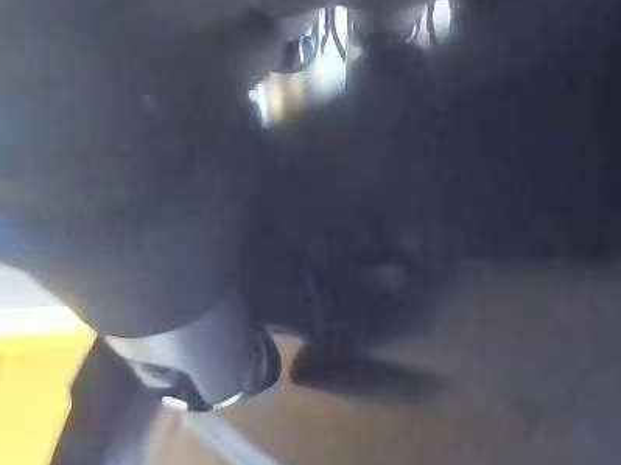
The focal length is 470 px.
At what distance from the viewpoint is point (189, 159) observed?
0.05 metres

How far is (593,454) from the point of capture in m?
0.05

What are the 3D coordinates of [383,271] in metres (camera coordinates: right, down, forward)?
(0.012, 0.006, 0.077)

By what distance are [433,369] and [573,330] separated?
0.02 meters

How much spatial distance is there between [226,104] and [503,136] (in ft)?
0.13

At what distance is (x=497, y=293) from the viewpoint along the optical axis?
0.201ft

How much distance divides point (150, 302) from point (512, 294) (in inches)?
1.82

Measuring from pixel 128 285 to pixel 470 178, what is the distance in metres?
0.05

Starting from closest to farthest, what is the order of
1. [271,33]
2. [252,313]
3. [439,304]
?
[271,33], [439,304], [252,313]

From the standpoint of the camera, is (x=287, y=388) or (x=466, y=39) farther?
(x=287, y=388)

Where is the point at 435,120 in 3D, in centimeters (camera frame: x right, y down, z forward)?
(1.9, -1.7, 7.2)

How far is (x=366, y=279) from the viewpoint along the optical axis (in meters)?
0.08

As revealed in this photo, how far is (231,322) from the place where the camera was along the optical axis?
6.8 centimetres

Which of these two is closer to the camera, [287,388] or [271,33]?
[271,33]

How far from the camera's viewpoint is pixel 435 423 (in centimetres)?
7.0

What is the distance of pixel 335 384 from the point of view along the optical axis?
0.263 ft

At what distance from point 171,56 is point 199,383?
0.05 m

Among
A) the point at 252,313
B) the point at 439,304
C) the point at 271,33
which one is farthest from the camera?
the point at 252,313

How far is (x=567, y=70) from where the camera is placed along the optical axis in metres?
0.06

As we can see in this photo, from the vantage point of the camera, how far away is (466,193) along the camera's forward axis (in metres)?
0.07

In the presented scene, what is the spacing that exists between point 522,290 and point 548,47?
3.2cm

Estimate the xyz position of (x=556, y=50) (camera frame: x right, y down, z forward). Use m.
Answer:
(0.032, -0.024, 0.060)

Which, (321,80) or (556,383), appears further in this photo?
(321,80)
